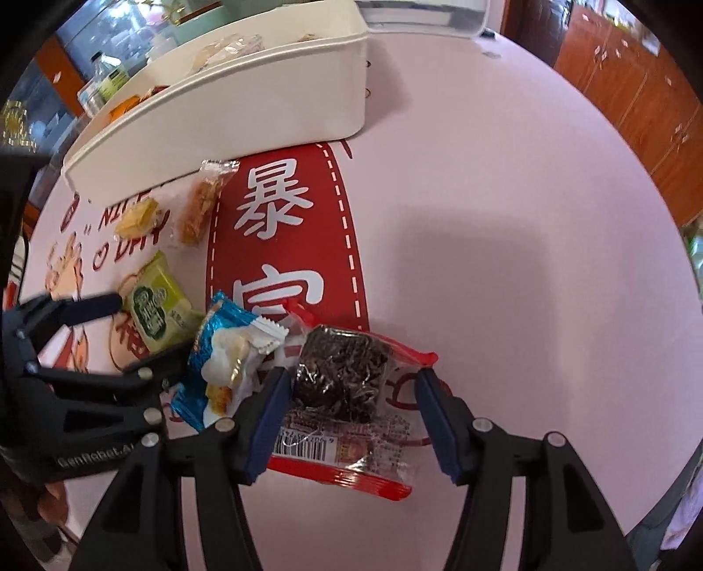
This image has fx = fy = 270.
The photo places pixel (393, 525) at a depth of 4.0 inches.
The photo places pixel (403, 529) at a depth of 4.0 inches.
The photo places pixel (404, 186) at a depth of 6.3 inches.
